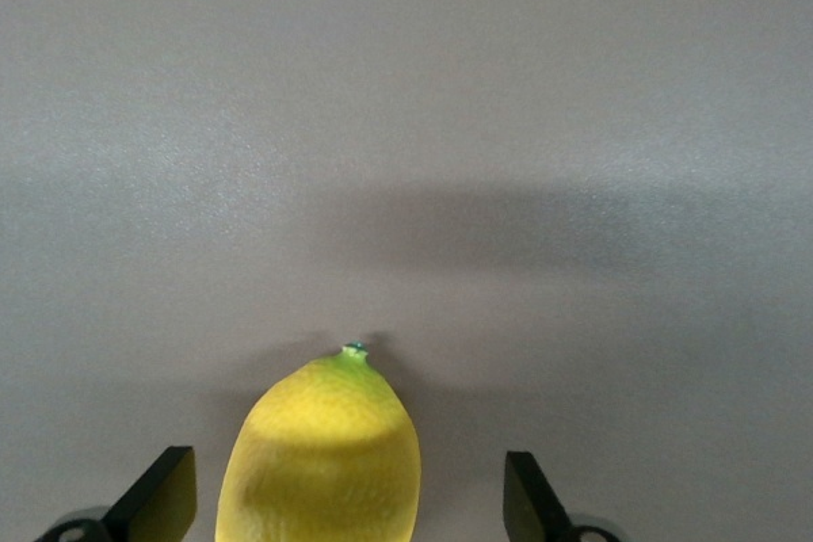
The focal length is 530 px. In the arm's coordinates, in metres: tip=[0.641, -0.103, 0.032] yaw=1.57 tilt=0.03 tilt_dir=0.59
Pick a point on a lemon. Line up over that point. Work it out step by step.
Lemon: at (319, 483)
Where the gripper would land: (350, 476)
Error right in the picture ≈ -0.008 m
Error up in the picture ≈ 0.009 m
Picture right, in the arm's axes = (cos(yaw), sin(yaw)) = (cos(1.57), sin(1.57)) = (0.001, 1.000)
Picture up, in the arm's axes = (-sin(yaw), cos(yaw)) = (-1.000, 0.001)
Move = error right · picture right + error up · picture up = -0.008 · (0.001, 1.000) + 0.009 · (-1.000, 0.001) = (-0.009, -0.008) m
New position = tip + move = (0.641, -0.103) + (-0.009, -0.008) = (0.632, -0.111) m
Length of the move = √((-0.009)² + (-0.008)²) = 0.012 m
Lined up already (within 0.02 m)? 0.012 < 0.02, so yes
